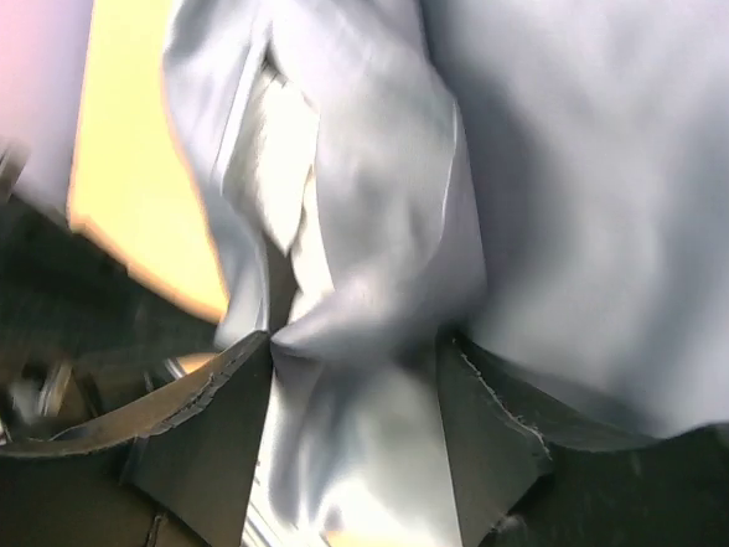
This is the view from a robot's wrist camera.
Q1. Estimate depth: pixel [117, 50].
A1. Somewhere near 0.492 metres.

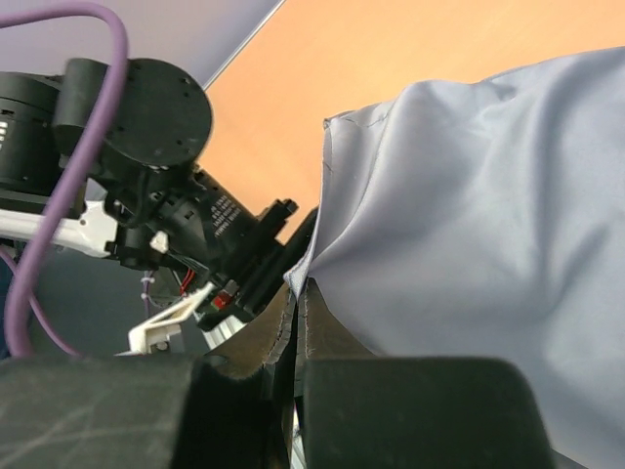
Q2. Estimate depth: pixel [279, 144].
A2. Somewhere near 0.571 metres.

